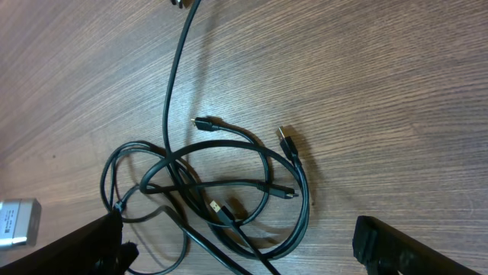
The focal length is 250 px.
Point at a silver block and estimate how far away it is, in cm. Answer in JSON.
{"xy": [15, 221], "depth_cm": 21.5}
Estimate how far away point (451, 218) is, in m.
0.188
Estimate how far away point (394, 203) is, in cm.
20.4
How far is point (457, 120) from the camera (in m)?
0.178
